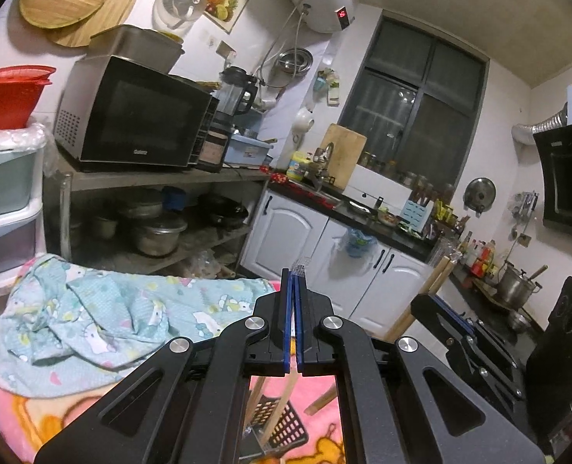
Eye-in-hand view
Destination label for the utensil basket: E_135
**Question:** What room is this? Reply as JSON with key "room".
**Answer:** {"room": "kitchen"}

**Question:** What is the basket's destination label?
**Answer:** The basket's destination label is E_135.

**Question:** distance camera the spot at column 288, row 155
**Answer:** 1.82 m.

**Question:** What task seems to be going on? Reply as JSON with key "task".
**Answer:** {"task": "handling chopsticks at a utensil basket"}

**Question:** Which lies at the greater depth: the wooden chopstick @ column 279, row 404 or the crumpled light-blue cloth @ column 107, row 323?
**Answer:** The crumpled light-blue cloth.

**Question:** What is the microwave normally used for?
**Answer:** It is used for heating food.

